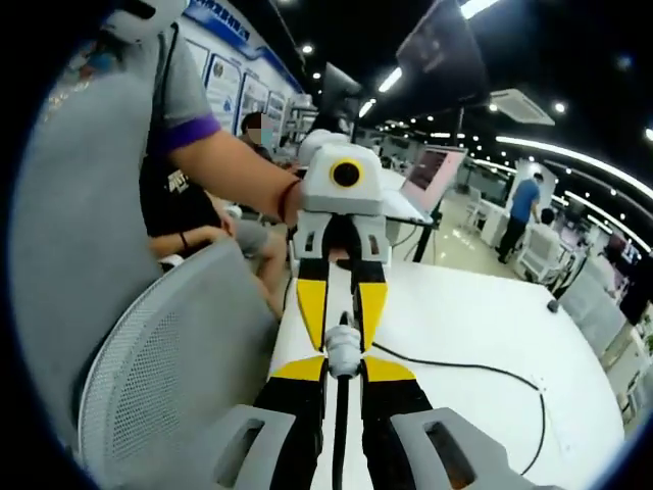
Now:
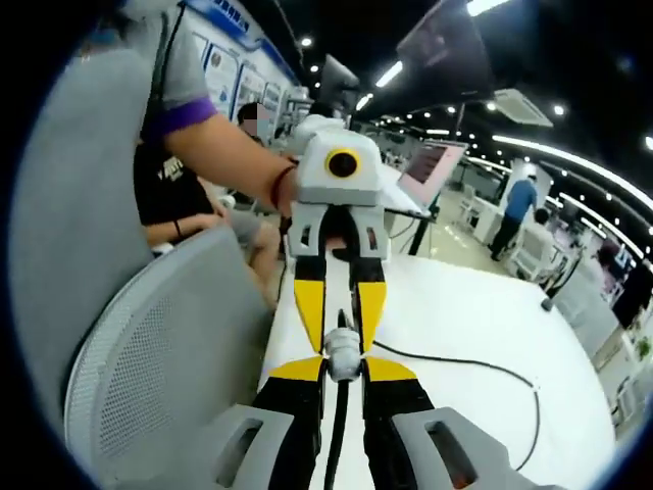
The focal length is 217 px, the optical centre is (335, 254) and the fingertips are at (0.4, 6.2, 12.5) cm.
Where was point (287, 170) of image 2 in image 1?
[293, 184]
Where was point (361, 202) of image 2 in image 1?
[364, 211]
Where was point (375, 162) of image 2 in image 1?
[377, 172]
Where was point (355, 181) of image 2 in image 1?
[358, 190]
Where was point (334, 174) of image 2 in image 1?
[338, 183]
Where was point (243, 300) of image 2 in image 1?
[250, 309]
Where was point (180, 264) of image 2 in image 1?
[189, 277]
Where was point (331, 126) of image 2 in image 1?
[335, 139]
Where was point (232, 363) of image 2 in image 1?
[240, 369]
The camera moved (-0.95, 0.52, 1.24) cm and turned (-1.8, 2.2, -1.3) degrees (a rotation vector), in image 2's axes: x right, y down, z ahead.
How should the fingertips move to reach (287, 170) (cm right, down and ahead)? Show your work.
Match in image 1: (293, 184)
Lens distortion: small
Without the rotation = (293, 184) rotated by (1.8, -2.2, 1.3) degrees = (285, 175)
Shift in y = 175 - 170 = 5 px, too small to triangulate
Depth by eye ~ 25.5 cm
Right of the camera ~ -6.2 cm
Down from the camera ~ -10.6 cm
From the fingertips = (right, down, depth) - fingertips = (-6.2, -10.6, 25.5) - (0.4, 6.2, 12.5) = (-6.6, -16.8, 13.0) cm
Between the fingers? no
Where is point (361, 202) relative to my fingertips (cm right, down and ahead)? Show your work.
Match in image 1: (364, 211)
Lens distortion: small
Without the rotation = (364, 211) rotated by (1.8, -2.2, 1.3) degrees = (357, 205)
Shift in x = 357 - 361 = -4 px, too small to triangulate
Depth by eye ~ 19.5 cm
Right of the camera = (x - centre x) * depth / focal length = (361 - 335) * 19.5 / 217 = 2.3 cm
Down from the camera = (y - centre y) * depth / focal length = (202 - 254) * 19.5 / 217 = -4.7 cm
From the fingertips = (right, down, depth) - fingertips = (2.3, -4.7, 19.5) - (0.4, 6.2, 12.5) = (1.9, -10.9, 7.0) cm
Between the fingers? no
